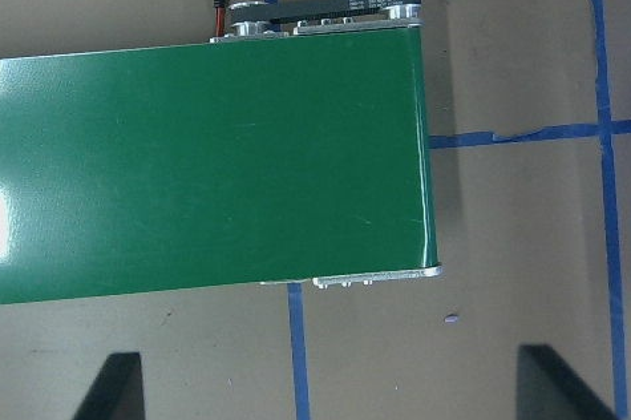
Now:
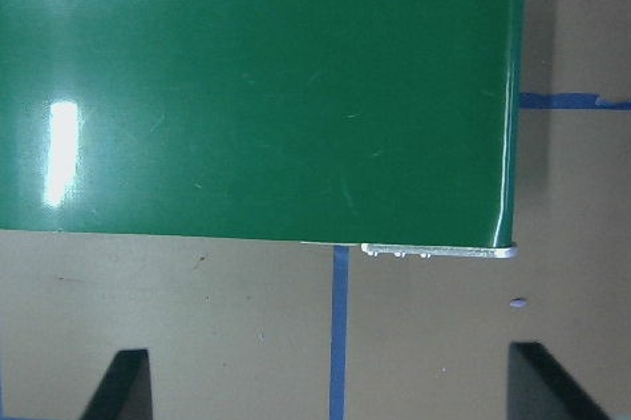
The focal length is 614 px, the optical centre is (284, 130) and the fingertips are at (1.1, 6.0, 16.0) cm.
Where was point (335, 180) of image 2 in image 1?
[283, 224]
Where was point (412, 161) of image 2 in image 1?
[347, 201]
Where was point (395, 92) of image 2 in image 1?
[326, 145]
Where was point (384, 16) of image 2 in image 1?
[311, 83]
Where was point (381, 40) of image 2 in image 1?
[311, 103]
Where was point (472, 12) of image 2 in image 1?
[382, 74]
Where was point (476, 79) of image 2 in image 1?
[391, 128]
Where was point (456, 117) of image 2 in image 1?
[379, 161]
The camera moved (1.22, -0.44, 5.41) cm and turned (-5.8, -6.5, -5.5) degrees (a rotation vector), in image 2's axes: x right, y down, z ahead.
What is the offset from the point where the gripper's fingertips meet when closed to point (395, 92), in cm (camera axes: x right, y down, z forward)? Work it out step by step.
Match in image 1: (326, 145)
Lens distortion: small
With the camera's turn undone = (326, 145) rotated by (5.8, 6.5, 5.5) degrees = (398, 90)
Parallax in x = 398 - 395 = 3 px, too small to triangulate
Estimated depth ≈ 32.4 cm
Right of the camera = (x - centre x) * depth / focal length = (395 - 284) * 32.4 / 614 = 5.9 cm
Down from the camera = (y - centre y) * depth / focal length = (92 - 130) * 32.4 / 614 = -2.0 cm
From the fingertips = (right, down, depth) - fingertips = (5.9, -2.0, 32.4) - (1.1, 6.0, 16.0) = (4.8, -8.0, 16.4) cm
Between the fingers? no
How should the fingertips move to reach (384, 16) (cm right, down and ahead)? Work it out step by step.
Match in image 1: (311, 83)
Lens distortion: small
With the camera's turn undone = (311, 83) rotated by (5.8, 6.5, 5.5) degrees = (390, 25)
Parallax in y = 25 - 16 = 9 px, too small to triangulate
Estimated depth ≈ 32.0 cm
Right of the camera = (x - centre x) * depth / focal length = (384 - 284) * 32.0 / 614 = 5.2 cm
Down from the camera = (y - centre y) * depth / focal length = (16 - 130) * 32.0 / 614 = -5.9 cm
From the fingertips = (right, down, depth) - fingertips = (5.2, -5.9, 32.0) - (1.1, 6.0, 16.0) = (4.1, -11.9, 16.0) cm
Between the fingers? no
